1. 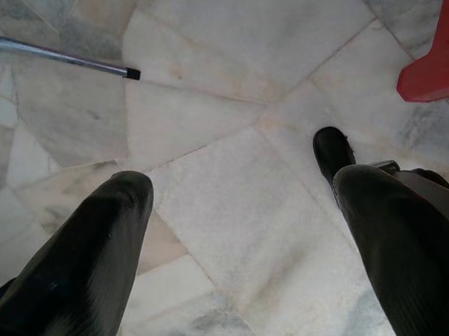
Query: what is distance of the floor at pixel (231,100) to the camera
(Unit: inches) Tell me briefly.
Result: Somewhere near 25.5in.
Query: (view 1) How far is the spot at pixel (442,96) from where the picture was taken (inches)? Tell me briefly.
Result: 19.8in.
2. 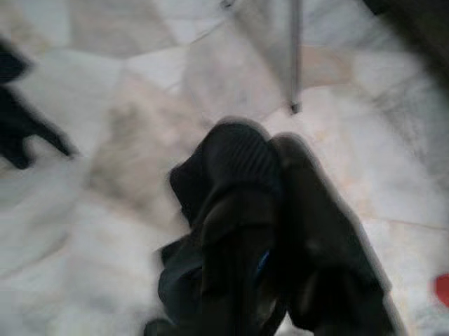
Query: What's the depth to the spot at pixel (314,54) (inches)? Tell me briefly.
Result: Roughly 33.1in.
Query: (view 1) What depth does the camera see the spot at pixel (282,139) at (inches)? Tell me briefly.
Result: It's 25.2in away.
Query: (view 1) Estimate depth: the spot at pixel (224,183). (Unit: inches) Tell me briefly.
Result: Roughly 26.8in.
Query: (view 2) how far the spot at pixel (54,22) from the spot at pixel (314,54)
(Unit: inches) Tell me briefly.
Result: It's about 30.3in.
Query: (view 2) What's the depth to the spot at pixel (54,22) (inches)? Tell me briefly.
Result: The spot at pixel (54,22) sits about 32.4in away.
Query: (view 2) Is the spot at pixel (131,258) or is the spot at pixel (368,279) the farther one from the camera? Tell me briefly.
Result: The spot at pixel (131,258) is farther.
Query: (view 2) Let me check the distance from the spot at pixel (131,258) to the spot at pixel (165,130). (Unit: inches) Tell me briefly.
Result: It's about 13.0in.
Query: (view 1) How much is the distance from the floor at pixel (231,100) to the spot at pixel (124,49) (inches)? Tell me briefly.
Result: 10.8in
